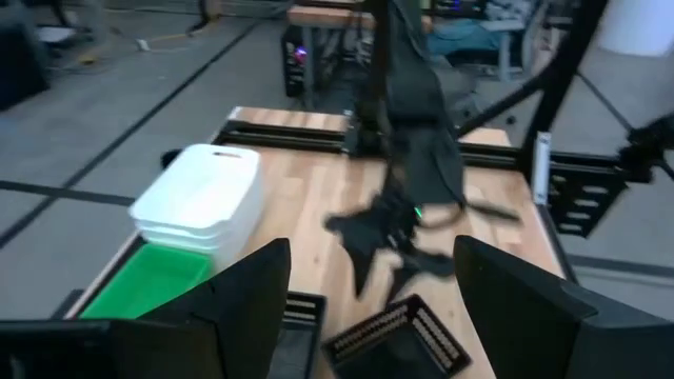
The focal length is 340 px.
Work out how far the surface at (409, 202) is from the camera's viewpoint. Around 35.3 centimeters.
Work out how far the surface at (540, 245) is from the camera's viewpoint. Around 63.4 centimeters.
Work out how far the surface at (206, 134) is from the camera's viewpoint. Around 242.2 centimeters.
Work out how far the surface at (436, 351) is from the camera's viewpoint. Around 47.2 centimeters.
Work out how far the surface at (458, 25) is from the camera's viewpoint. Around 223.8 centimeters.
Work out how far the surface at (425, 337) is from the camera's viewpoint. Around 48.7 centimeters.
